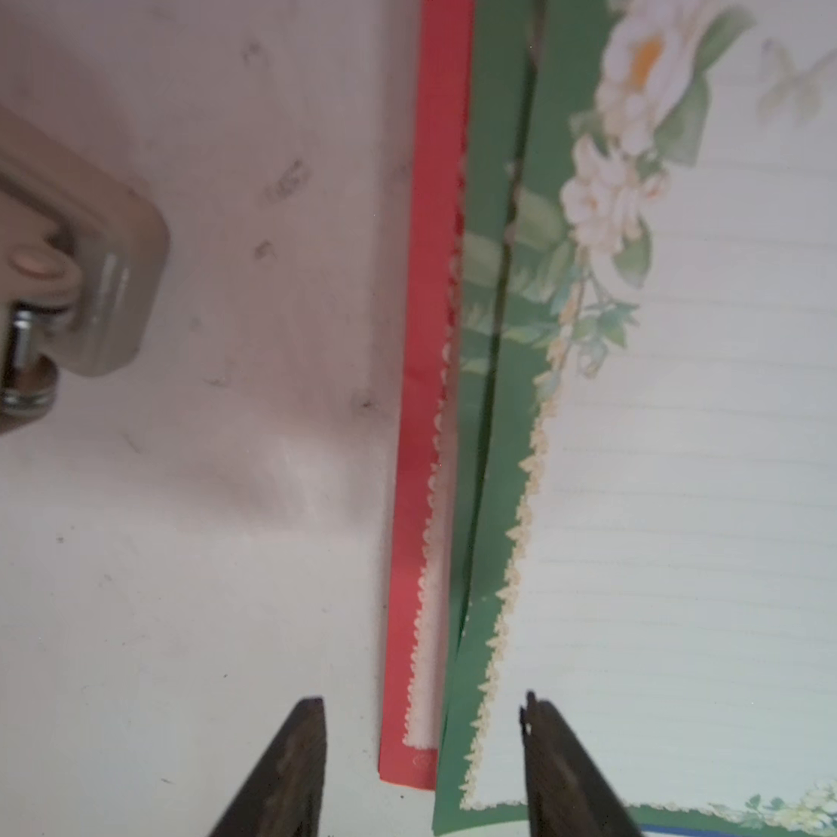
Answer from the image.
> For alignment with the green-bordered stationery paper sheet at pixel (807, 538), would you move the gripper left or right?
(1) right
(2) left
1
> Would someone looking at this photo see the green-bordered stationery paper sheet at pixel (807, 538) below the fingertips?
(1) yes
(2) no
2
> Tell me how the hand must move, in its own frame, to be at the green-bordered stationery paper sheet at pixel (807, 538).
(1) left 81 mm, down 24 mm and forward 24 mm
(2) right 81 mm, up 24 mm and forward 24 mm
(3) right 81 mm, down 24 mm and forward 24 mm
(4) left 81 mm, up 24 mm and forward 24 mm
2
